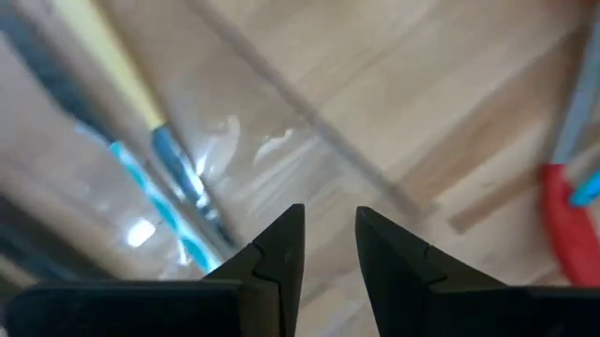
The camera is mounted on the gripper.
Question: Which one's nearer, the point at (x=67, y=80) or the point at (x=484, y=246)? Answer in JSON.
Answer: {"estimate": "point at (x=67, y=80)"}

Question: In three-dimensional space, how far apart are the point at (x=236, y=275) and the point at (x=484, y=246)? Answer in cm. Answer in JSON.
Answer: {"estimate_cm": 25.5}

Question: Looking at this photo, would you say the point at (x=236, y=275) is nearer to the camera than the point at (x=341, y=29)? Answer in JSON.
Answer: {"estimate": true}

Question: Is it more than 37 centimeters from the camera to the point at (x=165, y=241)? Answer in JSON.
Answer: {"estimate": false}

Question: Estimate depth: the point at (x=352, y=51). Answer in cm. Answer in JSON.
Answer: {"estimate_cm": 19.0}

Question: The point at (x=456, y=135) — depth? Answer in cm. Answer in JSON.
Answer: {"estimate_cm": 21.6}

